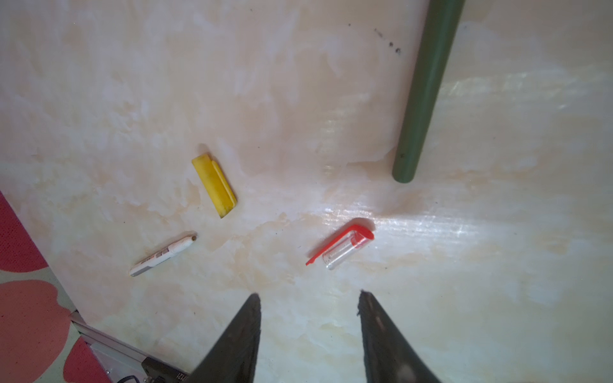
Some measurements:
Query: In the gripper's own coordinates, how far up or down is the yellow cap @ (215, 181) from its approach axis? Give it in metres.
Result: Should be 0.025 metres up.
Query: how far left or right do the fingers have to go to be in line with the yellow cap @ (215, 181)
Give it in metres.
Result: Roughly 0.064 metres to the left for the yellow cap @ (215, 181).
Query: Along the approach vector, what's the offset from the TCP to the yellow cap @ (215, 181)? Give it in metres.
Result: Still 0.068 metres.
